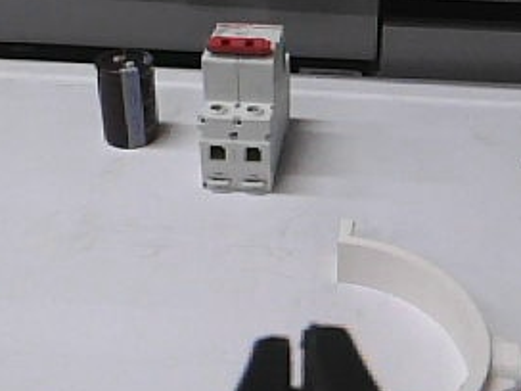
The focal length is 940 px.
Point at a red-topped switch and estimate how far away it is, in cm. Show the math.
Location: (246, 112)
Endpoints: (240, 190), (248, 23)
Size in the image = sqrt((248 - 240)^2 + (190 - 23)^2) = 167 px
Real size ≈ 8.2 cm
Depth = focal length * real size / size in the image = 940 * 8.2 / 167 = 46.2 cm
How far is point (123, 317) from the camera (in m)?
0.386
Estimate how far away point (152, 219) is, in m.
0.446
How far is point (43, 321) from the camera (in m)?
0.385
